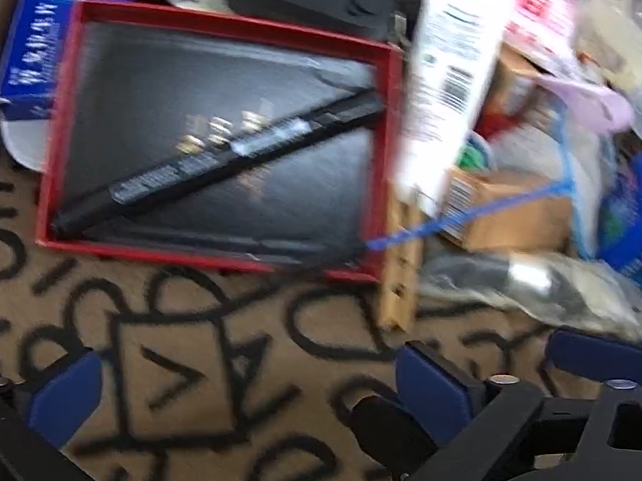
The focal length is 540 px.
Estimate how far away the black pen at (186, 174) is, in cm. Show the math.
Physical span: about 14.6 cm
Opposite edges: (51, 227), (382, 100)
Span in the image = sqrt((382 - 51)^2 + (227 - 100)^2) = 355 px
Depth = focal length * physical span / span in the image = 540 * 14.6 / 355 = 22.2 cm
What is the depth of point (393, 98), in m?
0.225
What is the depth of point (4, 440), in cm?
7.5
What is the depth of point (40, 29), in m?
0.230
